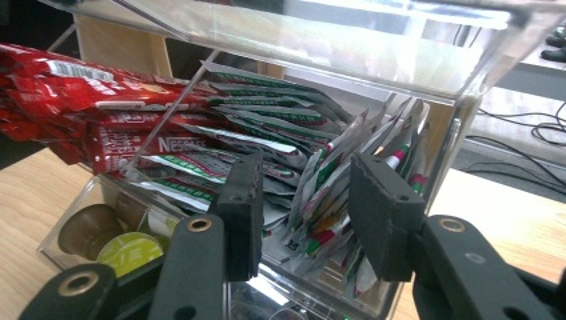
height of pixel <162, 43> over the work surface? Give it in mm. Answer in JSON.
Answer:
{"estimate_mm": 208}
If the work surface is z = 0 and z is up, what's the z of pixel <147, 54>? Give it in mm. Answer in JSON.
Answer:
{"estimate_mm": 200}
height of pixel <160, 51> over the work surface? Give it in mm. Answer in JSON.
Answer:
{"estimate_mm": 200}
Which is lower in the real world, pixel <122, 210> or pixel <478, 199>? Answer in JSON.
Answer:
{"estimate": "pixel <478, 199>"}
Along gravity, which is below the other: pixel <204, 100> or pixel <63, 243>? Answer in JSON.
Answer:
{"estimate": "pixel <63, 243>"}
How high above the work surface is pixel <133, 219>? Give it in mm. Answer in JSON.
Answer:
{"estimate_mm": 80}
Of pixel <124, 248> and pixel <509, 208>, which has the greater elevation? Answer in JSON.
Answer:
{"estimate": "pixel <124, 248>"}
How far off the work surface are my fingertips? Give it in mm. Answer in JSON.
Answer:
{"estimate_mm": 224}
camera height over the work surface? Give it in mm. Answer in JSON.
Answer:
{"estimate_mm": 301}
